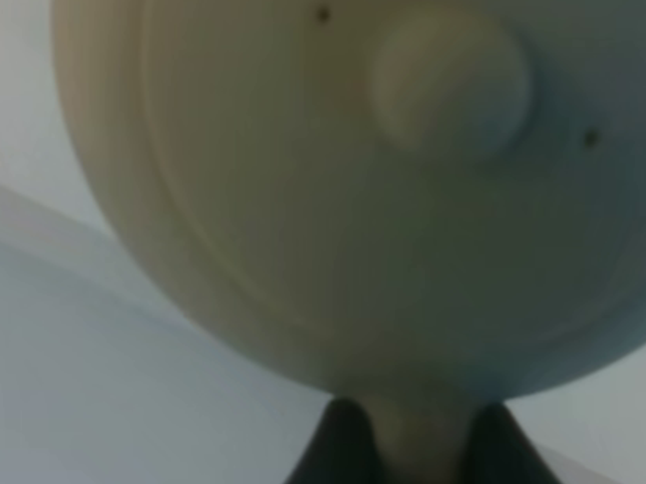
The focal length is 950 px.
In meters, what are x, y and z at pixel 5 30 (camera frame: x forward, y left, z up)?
(0.306, 0.099, 0.067)

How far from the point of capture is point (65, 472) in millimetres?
394

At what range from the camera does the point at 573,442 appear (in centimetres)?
40.5

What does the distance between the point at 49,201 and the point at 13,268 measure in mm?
44

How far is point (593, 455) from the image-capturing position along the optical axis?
407 mm

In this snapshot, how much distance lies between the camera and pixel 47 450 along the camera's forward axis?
396 mm

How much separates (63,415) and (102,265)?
0.065 metres

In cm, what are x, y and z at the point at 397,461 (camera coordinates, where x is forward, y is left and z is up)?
(10.3, -0.8, -2.4)

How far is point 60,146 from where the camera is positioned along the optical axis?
0.357m

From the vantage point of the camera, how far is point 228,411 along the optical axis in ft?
1.419

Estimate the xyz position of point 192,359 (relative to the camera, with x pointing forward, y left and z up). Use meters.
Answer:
(0.436, 0.058, -0.052)

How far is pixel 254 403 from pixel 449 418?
0.342 meters

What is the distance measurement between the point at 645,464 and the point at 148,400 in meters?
0.213

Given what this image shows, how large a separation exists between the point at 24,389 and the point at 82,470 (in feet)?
0.135

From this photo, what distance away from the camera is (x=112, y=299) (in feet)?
1.424

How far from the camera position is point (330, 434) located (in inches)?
4.38

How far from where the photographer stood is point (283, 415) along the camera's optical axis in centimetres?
43.9
